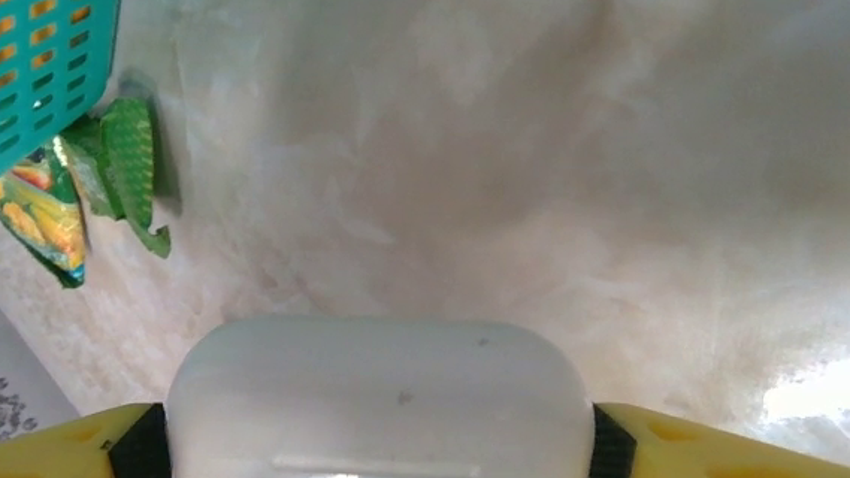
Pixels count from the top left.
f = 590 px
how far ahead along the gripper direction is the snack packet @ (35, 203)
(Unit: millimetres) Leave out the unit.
208
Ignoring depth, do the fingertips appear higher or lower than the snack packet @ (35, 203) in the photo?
lower
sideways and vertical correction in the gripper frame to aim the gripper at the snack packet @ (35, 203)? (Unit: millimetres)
left 176, down 57
